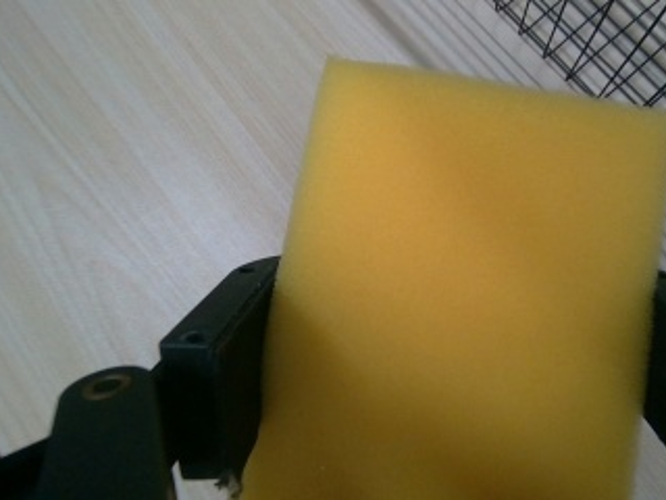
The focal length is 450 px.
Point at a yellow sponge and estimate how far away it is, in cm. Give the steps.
Pixel: (454, 355)
Edges: (278, 277), (648, 324)
Size in the image = sqrt((648 - 278)**2 + (324 - 277)**2) = 373 px
Physical size ~ 6.8 cm
Distance = focal length * physical size / size in the image = 450 * 6.8 / 373 = 8.2 cm
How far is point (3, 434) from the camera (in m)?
0.170
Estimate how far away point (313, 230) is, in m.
0.083
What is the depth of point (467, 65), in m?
0.174
